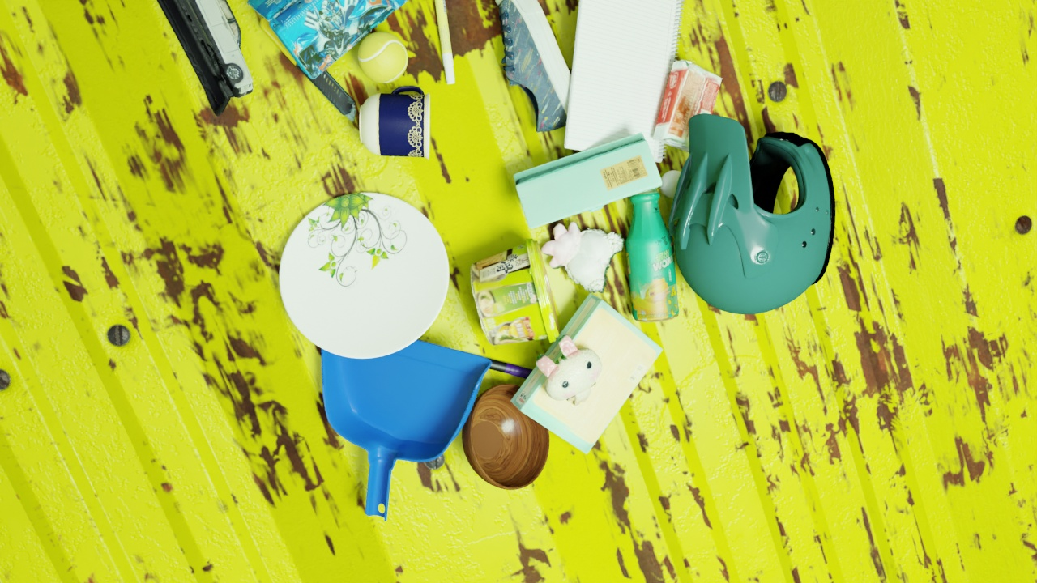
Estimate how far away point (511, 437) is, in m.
1.032
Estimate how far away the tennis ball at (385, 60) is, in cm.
98.4
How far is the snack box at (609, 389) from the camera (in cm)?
107.1
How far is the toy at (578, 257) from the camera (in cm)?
107.1
